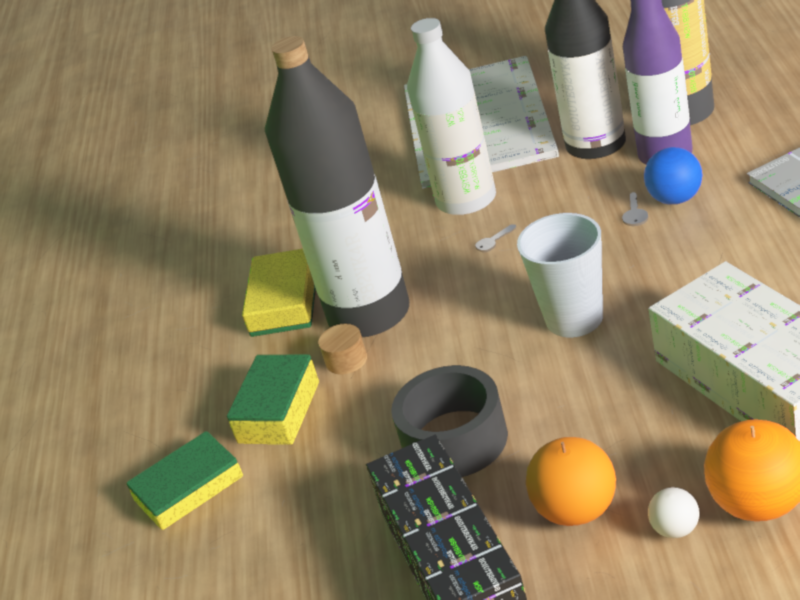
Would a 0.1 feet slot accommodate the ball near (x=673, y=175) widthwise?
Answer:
no
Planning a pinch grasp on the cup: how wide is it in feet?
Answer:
0.2 feet
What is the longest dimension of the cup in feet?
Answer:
0.4 feet
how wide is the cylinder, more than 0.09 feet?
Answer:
yes
